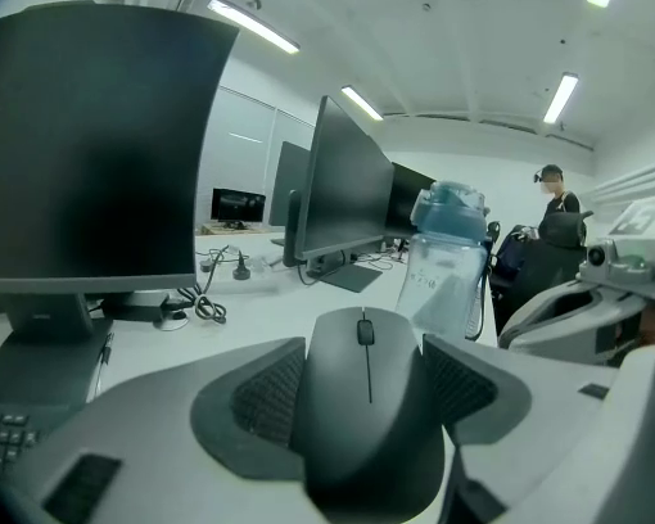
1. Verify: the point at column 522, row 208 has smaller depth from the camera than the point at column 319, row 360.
No
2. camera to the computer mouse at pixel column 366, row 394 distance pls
0.07 metres
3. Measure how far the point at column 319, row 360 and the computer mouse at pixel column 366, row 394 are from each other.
0.03 metres
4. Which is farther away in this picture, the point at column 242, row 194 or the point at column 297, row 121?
The point at column 297, row 121
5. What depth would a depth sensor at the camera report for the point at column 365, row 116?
3.69 metres
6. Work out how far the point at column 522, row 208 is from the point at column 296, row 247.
4.26 metres
